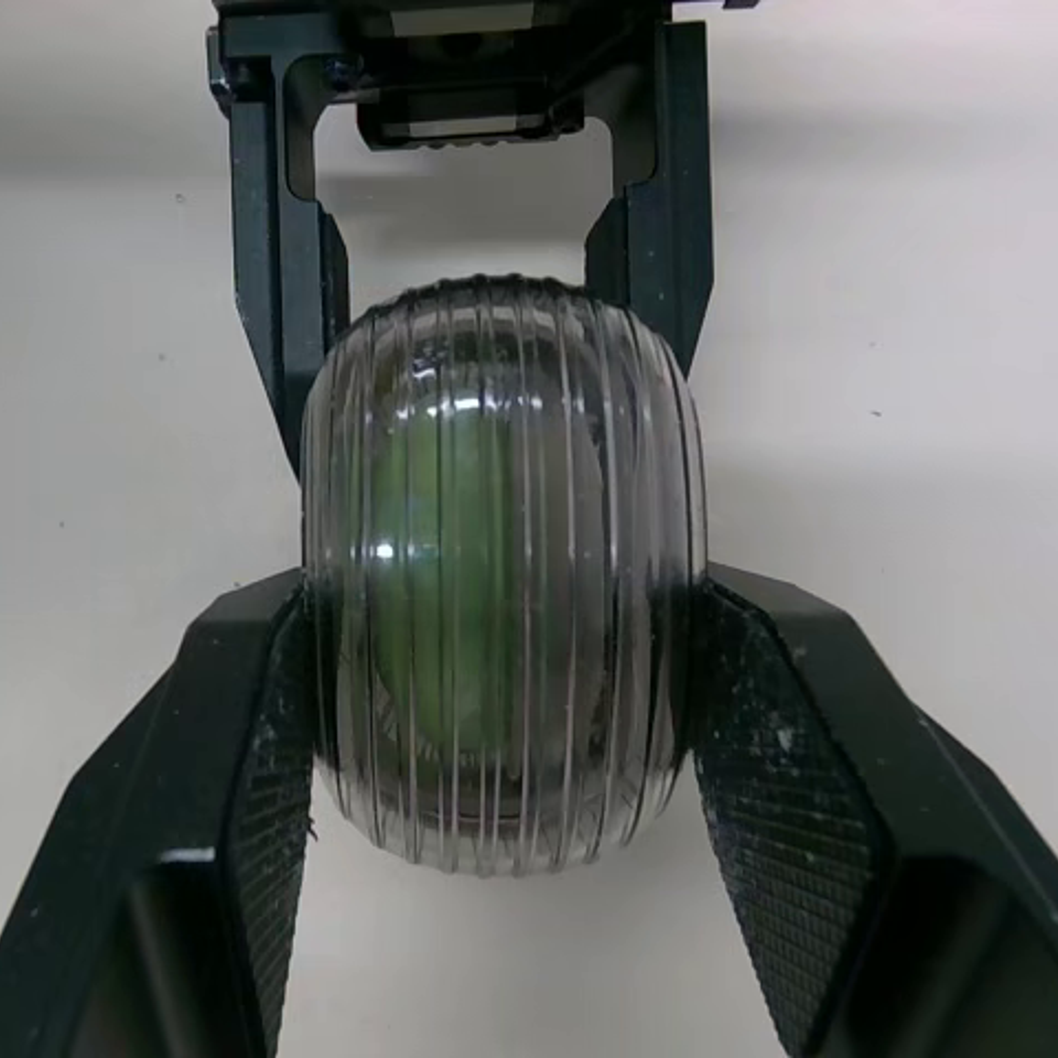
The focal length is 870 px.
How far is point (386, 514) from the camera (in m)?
0.085
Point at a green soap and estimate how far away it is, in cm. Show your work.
Pixel: (444, 616)
Opposite edges: (435, 406), (449, 759)
Apparent size = √((449 - 435)² + (759 - 406)²) = 353 px
Actual size ≈ 3.4 cm
Distance from the camera = focal length × actual size / apparent size = 870 × 3.4 / 353 = 8.4 cm
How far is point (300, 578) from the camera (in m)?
0.093
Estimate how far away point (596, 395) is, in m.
0.086
